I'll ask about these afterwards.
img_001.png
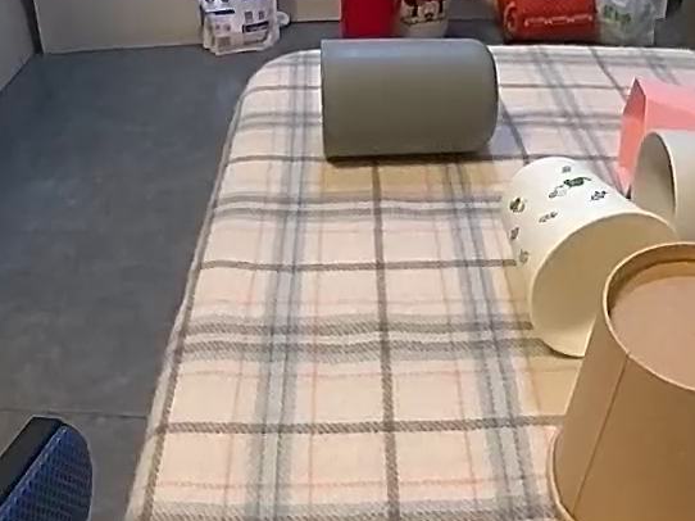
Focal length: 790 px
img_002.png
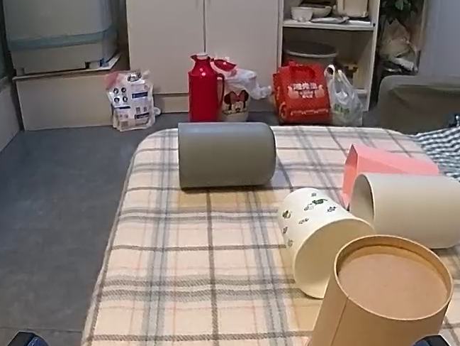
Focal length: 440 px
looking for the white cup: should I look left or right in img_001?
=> right
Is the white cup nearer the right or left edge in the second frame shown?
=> right
